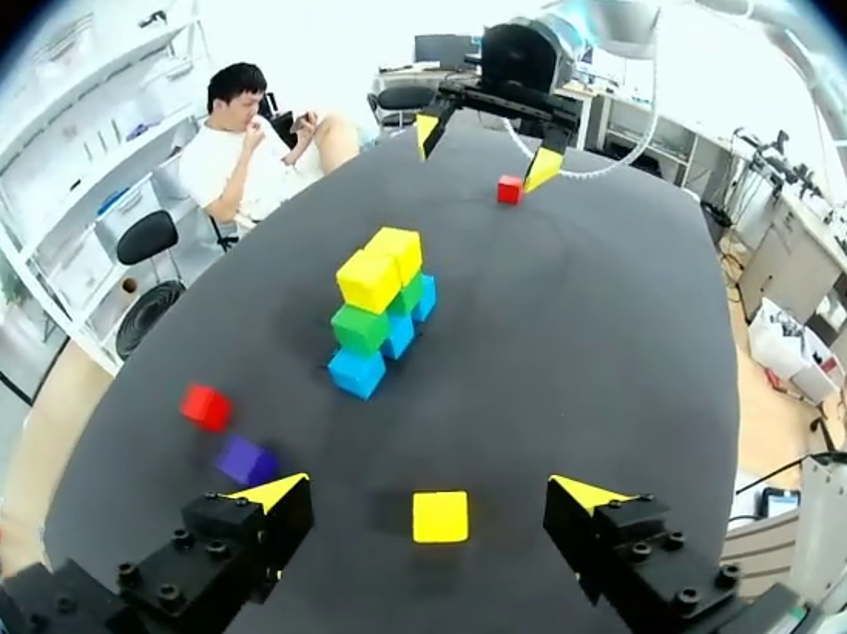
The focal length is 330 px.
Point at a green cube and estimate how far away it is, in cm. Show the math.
Location: (361, 330)
Edges: (331, 323), (385, 337)
Size in the image = √((385 − 331)² + (337 − 323)²) = 56 px
Actual size ≈ 4.1 cm
Depth = focal length × actual size ÷ size in the image = 330 × 4.1 ÷ 56 = 24.2 cm
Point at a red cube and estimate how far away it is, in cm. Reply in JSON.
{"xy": [207, 409], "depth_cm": 22.9}
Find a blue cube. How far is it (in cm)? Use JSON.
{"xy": [355, 374], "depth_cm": 23.6}
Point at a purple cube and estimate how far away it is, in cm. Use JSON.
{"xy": [252, 466], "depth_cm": 19.9}
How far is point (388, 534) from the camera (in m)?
0.200
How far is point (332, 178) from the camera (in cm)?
50.3
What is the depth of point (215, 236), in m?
1.383
